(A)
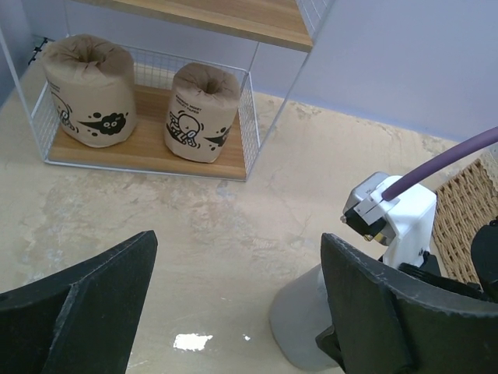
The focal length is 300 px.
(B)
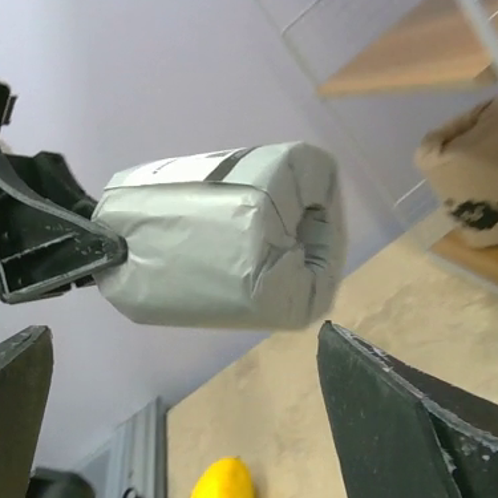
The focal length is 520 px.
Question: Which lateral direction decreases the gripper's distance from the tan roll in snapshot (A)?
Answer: left

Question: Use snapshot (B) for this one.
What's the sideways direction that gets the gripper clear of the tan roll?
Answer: left

